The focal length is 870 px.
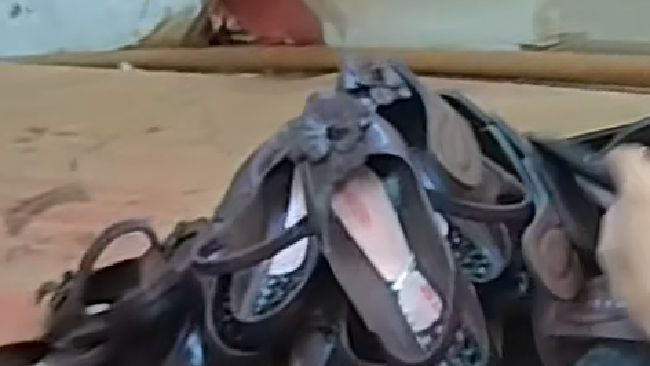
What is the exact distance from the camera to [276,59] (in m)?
1.552

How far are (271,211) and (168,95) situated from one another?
0.703 metres

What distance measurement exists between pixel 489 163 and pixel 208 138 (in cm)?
79.6

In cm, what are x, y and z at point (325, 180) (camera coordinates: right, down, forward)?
(0.2, -0.2, 67.9)

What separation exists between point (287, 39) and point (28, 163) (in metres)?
0.438

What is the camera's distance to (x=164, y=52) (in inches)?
62.46

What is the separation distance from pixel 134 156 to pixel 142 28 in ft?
0.938

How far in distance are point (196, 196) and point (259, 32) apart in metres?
0.415

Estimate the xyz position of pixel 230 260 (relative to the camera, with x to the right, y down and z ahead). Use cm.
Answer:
(-6.8, 5.8, 71.2)

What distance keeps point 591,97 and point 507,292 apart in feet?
2.119

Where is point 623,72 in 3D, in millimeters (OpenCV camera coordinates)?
(460, -169, 1286)

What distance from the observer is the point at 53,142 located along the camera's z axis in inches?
56.70

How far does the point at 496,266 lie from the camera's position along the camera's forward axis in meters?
0.665

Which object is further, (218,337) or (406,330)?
(218,337)

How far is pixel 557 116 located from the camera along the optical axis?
1199mm

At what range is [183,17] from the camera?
62.11 inches

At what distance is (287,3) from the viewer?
144.0 centimetres

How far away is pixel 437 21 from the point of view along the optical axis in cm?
138.4

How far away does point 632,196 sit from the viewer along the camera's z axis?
506 millimetres
